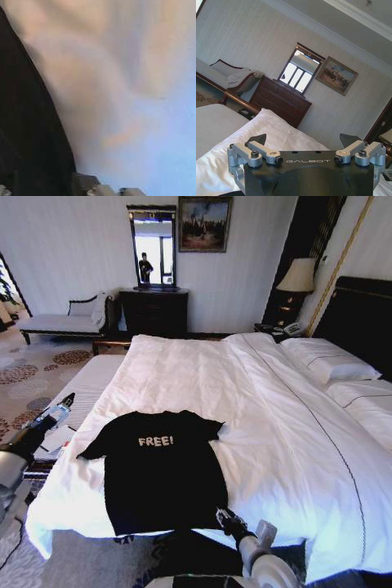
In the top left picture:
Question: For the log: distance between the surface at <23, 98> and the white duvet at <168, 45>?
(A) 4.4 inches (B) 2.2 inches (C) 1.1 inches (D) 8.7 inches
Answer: A

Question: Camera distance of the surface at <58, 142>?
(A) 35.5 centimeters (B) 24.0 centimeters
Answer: B

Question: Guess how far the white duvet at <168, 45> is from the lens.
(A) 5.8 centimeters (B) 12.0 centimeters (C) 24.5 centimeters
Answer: C

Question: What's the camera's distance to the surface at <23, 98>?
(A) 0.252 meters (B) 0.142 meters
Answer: A

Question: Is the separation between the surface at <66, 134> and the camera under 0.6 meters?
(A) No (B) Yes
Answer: B

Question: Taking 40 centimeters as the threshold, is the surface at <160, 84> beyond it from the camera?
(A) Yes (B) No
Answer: B

